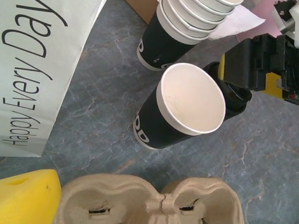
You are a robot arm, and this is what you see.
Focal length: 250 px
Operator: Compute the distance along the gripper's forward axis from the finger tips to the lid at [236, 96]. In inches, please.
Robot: Approx. 9.2 in.
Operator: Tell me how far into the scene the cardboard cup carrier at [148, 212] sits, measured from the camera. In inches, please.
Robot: Approx. 9.6 in.
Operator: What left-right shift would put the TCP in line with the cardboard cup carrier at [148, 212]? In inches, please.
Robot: Left by 1.2 in.
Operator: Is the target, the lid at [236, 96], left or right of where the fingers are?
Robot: Right.
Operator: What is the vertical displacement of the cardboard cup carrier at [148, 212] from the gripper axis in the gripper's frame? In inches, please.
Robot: Down by 5.7 in.
